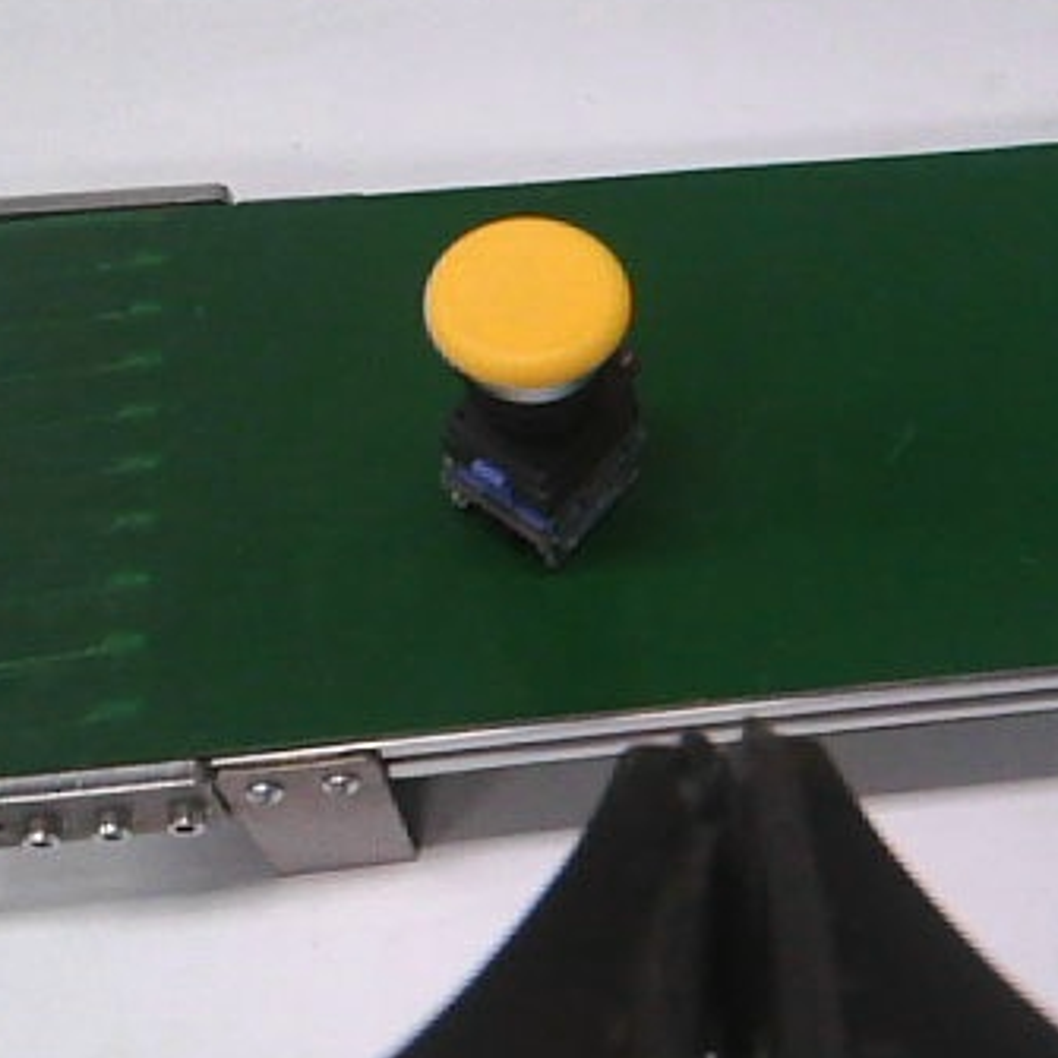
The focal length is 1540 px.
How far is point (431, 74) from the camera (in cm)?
50.3
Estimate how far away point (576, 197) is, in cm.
39.3
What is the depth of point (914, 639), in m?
0.334
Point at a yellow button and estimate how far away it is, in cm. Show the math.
Pixel: (532, 298)
Endpoints: (424, 304), (630, 304)
Apparent span = 630 - 424 = 206 px
Physical span ~ 3.8 cm
Distance from the camera = focal length * physical span / apparent span = 1540 * 3.8 / 206 = 28.4 cm
